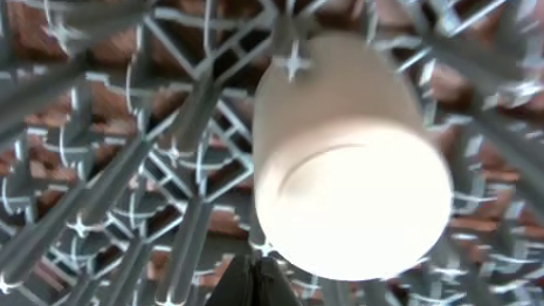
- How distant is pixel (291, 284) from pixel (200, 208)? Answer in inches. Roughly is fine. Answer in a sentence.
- Measured point to point, pixel (200, 208) and pixel (291, 284) are 3 inches apart.
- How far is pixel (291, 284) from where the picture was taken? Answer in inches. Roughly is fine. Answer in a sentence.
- Seen from the camera, pixel (291, 284) lies at a depth of 11 inches.
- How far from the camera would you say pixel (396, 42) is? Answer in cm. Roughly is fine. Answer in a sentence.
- The estimated depth of pixel (396, 42) from the camera is 19 centimetres.
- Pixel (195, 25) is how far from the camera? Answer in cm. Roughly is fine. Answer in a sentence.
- Pixel (195, 25) appears at a camera distance of 19 centimetres.
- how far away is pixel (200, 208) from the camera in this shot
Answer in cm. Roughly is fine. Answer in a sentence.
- From the lens, pixel (200, 208) is about 23 centimetres away.
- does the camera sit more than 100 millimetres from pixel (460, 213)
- Yes.
